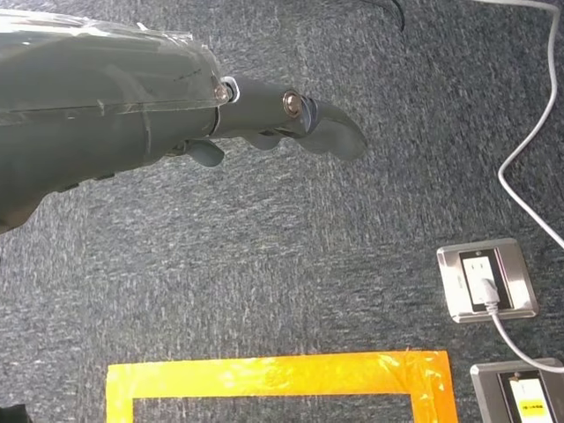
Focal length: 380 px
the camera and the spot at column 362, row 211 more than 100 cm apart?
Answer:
Nope
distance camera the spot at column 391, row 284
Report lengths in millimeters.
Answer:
About 591 mm from the camera.
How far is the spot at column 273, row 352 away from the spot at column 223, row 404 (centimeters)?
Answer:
I get 11.8 cm.
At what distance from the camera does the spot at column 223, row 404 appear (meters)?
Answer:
Around 0.606 m.
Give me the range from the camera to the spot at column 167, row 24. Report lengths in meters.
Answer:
Looks like 0.825 m.
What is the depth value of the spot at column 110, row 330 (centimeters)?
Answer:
Maybe 68.8 cm.
